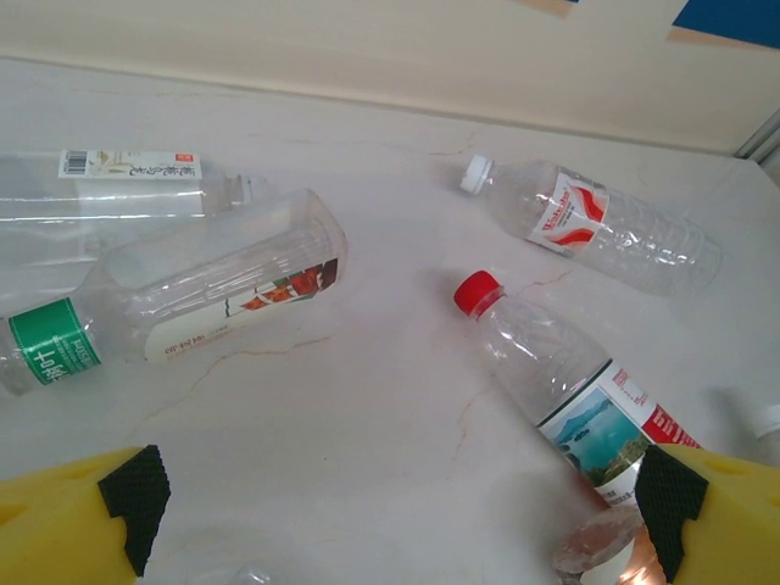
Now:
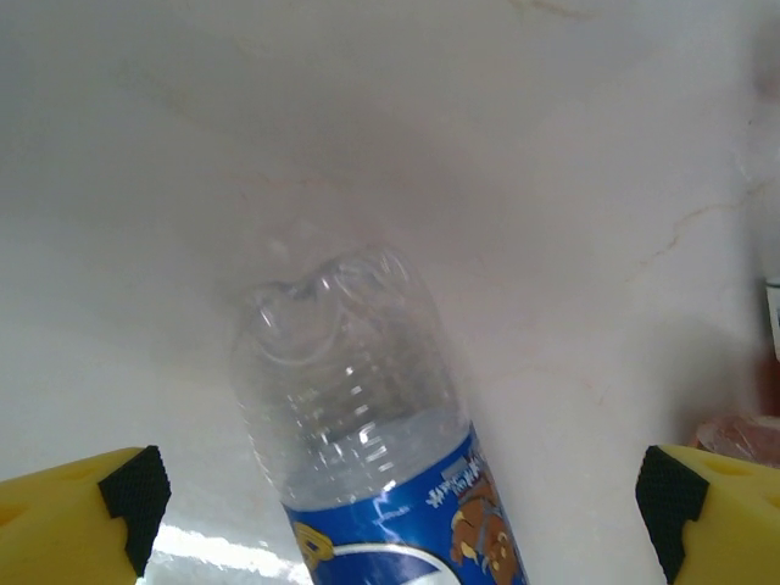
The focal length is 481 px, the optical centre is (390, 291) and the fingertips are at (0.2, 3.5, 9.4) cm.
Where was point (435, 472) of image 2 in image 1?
out of view
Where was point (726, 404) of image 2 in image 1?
[570, 521]
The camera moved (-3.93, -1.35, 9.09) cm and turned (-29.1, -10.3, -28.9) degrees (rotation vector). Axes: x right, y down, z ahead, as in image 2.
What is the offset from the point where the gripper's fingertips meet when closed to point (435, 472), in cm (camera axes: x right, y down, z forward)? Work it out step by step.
Match in image 1: out of view, so can't triangulate
Depth by eye ≈ 13.4 cm
Right of the camera = (x − centre x) × depth / focal length = (435 − 390) × 13.4 / 481 = 1.3 cm
Down from the camera = (y − centre y) × depth / focal length = (472 − 291) × 13.4 / 481 = 5.0 cm
Offset = (right, down, depth) − fingertips = (1.3, 5.0, 13.4) − (0.2, 3.5, 9.4) = (1.1, 1.5, 4.0) cm
If I closed now, would that point be between the fingertips? no
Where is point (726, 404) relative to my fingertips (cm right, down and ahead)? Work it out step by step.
Match in image 1: (570, 521)
Lens distortion: small
Corrected for the turn = (570, 521) rotated by (29.1, 10.3, 28.9) degrees = (571, 348)
Disparity in x = 571 − 726 = -155 px
Pixels from centre = 571 − 390 = 181 px
Depth = (focal length × move right − pixels from centre × move ahead) / disparity = (481 × (-3.93) − 181 × 9.09) / (-155) = (-1890.33 − 1645.29) / (-155) = -3535.62 / (-155) = 22.8 cm
Right of the camera ≈ 16.2 cm
Down from the camera ≈ 5.4 cm
Offset = (right, down, depth) − fingertips = (16.2, 5.4, 22.8) − (0.2, 3.5, 9.4) = (16.0, 1.9, 13.4) cm
If I closed now, would that point be between the fingertips? no
